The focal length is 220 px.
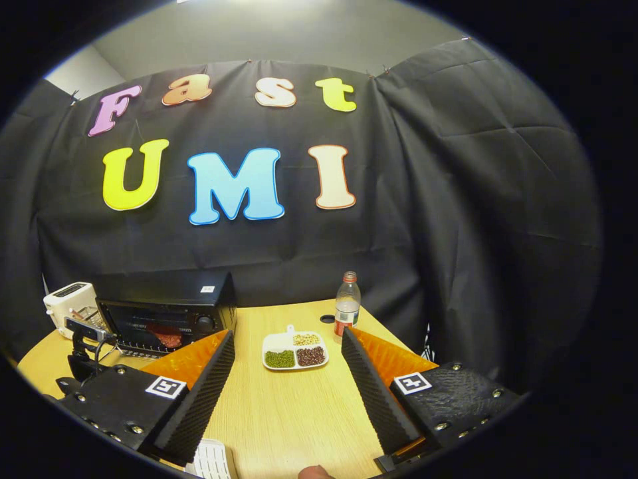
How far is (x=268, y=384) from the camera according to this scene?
0.324 m

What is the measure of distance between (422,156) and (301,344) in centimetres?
99.4

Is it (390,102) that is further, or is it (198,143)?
(390,102)

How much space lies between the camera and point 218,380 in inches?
3.34

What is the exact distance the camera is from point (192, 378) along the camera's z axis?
2.64 inches

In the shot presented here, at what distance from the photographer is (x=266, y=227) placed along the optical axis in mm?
734

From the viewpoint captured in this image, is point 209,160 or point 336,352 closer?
point 336,352

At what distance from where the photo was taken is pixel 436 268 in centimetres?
81.0

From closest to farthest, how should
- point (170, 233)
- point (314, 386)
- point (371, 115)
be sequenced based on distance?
1. point (314, 386)
2. point (170, 233)
3. point (371, 115)

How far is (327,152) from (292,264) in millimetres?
527

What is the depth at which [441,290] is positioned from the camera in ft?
2.574

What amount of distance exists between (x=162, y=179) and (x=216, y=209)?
0.262m

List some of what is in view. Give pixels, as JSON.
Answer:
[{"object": "oven", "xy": [169, 313]}]

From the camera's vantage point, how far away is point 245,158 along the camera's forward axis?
0.714 metres

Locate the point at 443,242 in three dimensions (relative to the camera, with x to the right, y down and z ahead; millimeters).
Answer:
(534, 11, 805)

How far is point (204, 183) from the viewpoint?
0.662m

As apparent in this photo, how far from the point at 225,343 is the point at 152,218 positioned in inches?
28.89

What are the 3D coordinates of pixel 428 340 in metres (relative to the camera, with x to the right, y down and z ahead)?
(0.548, 0.532, 0.822)
